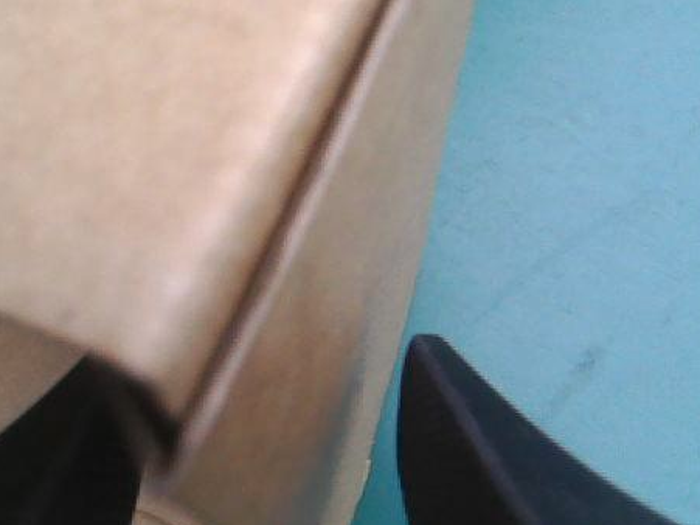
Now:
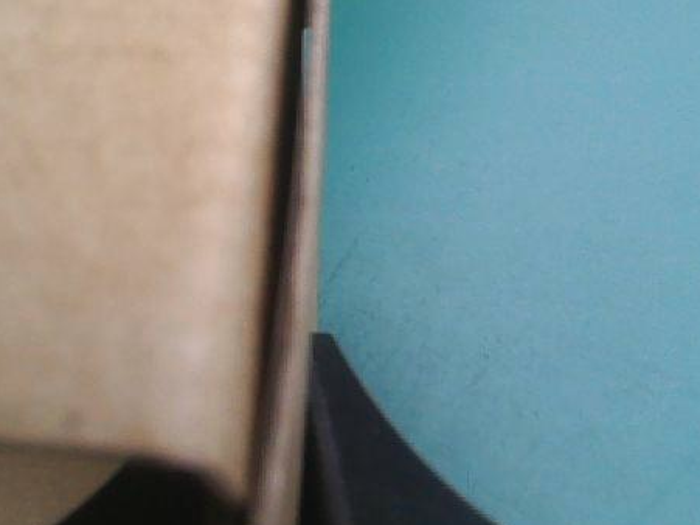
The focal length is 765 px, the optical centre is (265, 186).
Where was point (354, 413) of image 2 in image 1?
on the gripper
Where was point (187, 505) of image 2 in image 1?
on the gripper
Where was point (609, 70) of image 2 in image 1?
out of view
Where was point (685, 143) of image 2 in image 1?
out of view
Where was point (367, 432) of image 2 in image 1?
on the gripper
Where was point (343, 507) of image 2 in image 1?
on the gripper
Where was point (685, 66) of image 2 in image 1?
out of view
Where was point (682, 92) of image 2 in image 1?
out of view
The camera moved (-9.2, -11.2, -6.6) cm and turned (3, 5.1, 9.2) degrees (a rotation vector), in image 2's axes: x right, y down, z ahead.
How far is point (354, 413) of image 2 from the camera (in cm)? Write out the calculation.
In image 1: it moves with the camera, so can't triangulate
Estimated depth ≈ 9.3 cm
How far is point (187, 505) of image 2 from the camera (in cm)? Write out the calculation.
In image 1: it moves with the camera, so can't triangulate
Estimated depth ≈ 7.4 cm
